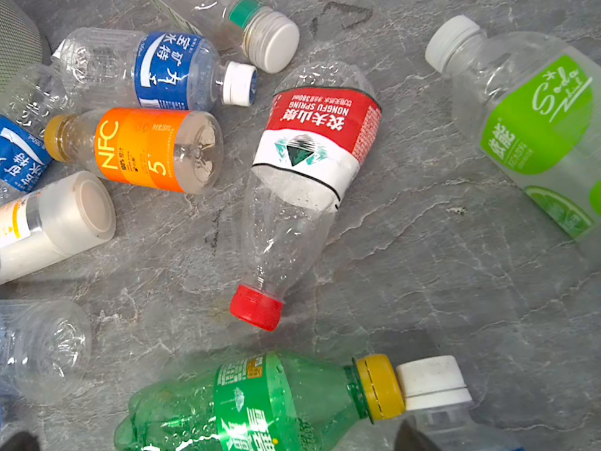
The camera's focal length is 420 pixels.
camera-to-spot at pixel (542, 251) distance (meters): 0.280
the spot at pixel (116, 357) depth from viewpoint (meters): 0.302
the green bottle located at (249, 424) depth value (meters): 0.215
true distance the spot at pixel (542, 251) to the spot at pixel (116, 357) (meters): 0.293
